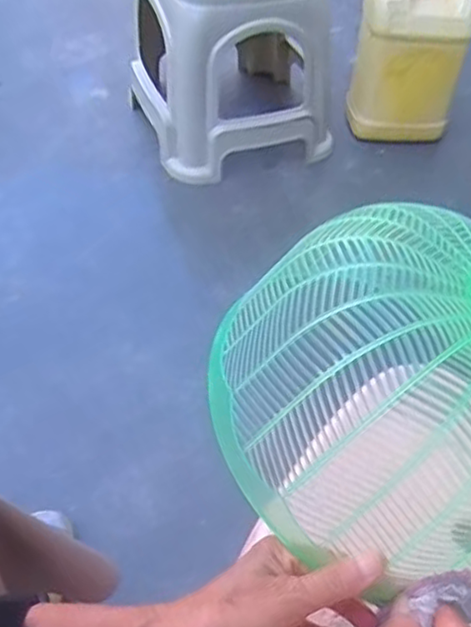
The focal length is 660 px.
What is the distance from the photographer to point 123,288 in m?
1.07

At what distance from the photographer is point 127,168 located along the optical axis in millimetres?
1272

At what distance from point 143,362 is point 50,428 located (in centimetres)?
16.3

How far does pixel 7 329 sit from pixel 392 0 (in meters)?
0.82

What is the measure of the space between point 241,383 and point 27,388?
2.058ft

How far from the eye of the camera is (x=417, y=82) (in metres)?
1.25

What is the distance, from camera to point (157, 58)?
4.163 ft

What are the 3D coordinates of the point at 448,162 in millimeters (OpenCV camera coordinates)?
(416, -285, 1323)

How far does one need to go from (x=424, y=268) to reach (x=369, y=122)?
102.2cm

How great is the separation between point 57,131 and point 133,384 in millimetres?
597

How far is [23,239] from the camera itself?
1105mm

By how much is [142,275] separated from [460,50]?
67.6cm

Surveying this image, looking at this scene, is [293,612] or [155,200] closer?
[293,612]

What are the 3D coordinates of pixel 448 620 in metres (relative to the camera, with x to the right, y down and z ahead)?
(0.099, 0.143, 0.282)

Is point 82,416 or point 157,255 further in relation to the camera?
point 157,255

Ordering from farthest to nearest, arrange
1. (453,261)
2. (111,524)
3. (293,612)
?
(111,524) → (453,261) → (293,612)

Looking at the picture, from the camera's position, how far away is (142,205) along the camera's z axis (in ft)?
4.01

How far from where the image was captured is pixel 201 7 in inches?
43.19

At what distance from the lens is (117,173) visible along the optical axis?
49.58 inches

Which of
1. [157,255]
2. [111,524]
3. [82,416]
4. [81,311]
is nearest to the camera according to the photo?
[111,524]

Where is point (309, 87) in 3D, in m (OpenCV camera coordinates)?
(0.132, -0.376, 1.219)

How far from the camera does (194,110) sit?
1.15 meters

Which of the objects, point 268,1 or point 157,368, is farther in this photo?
point 268,1
